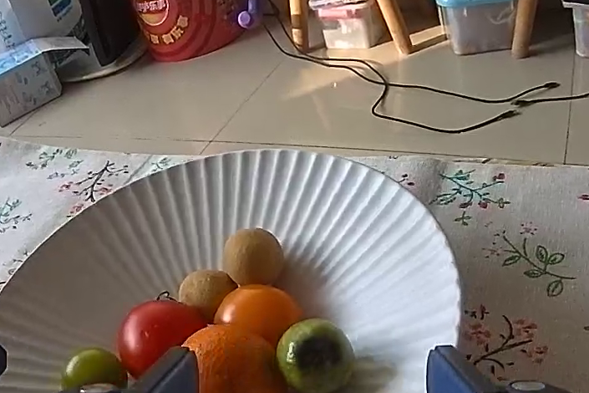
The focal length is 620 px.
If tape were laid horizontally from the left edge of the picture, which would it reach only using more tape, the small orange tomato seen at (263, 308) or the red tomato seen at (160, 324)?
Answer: the small orange tomato
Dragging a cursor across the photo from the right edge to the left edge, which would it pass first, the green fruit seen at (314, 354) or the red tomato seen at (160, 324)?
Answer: the green fruit
